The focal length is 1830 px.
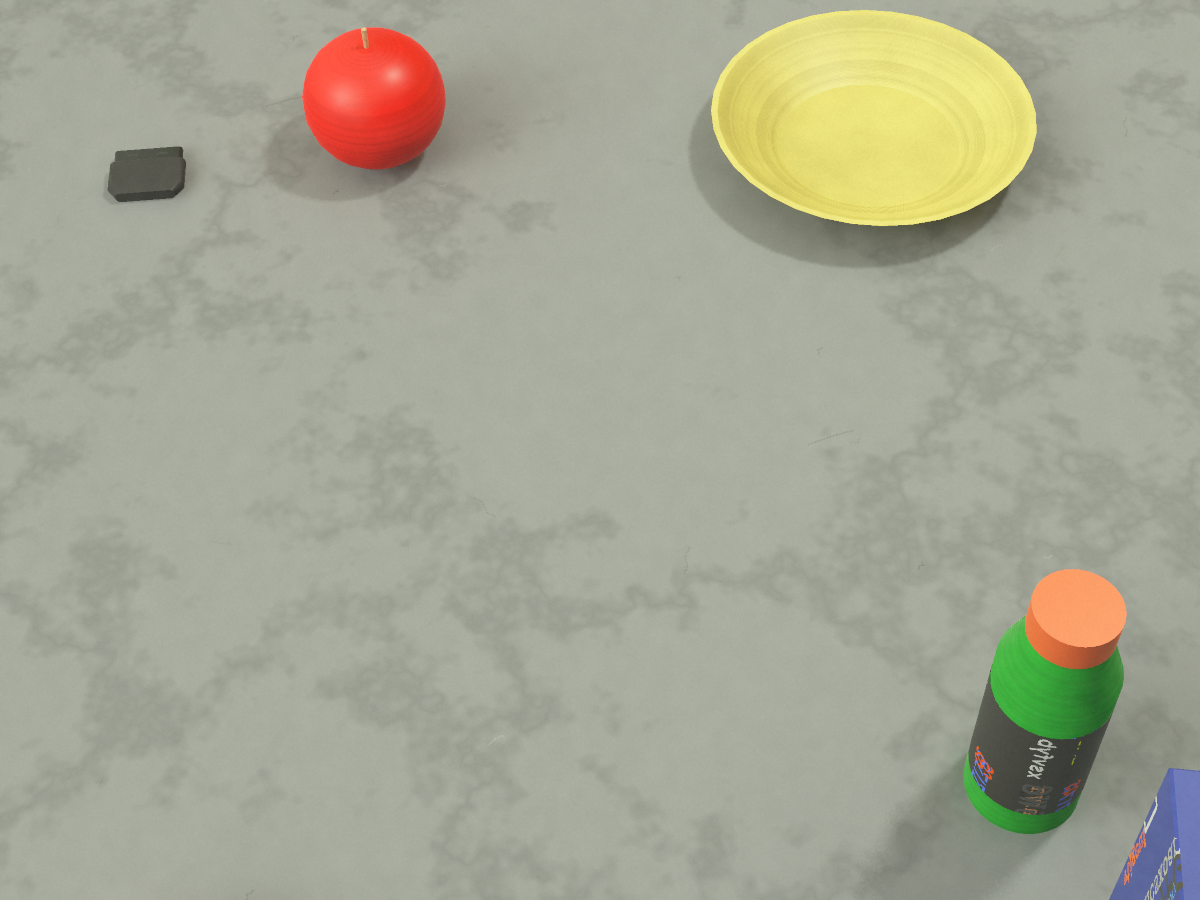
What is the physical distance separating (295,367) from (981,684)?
1.075 feet

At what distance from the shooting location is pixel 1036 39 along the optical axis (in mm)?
941

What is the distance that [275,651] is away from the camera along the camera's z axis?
2.358 ft

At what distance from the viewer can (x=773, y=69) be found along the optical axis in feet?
2.978

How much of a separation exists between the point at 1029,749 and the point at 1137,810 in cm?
7.7

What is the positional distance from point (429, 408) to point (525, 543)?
85 mm

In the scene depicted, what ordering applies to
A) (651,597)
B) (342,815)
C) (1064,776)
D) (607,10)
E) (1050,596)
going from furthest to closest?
(607,10), (651,597), (342,815), (1064,776), (1050,596)

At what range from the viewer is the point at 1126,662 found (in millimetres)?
707

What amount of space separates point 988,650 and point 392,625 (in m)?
0.234

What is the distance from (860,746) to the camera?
0.687 meters

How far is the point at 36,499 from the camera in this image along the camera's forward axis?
2.520ft

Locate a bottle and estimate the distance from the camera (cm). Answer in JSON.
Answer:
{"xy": [1047, 704], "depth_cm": 59.8}

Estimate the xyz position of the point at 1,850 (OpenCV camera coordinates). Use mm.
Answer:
(-219, 146, 668)

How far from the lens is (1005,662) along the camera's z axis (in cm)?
60.8

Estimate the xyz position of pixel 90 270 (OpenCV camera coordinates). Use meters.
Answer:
(-0.237, -0.084, 0.852)

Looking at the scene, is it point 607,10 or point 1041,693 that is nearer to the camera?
point 1041,693

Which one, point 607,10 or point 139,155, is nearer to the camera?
point 139,155

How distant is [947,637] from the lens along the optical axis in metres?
0.716
